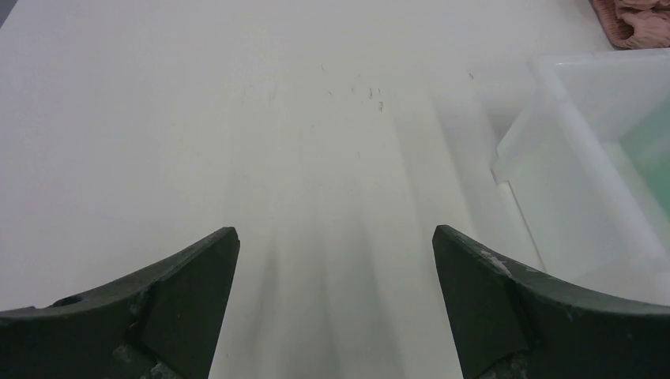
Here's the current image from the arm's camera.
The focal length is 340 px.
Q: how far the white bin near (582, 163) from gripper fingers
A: 12.4 centimeters
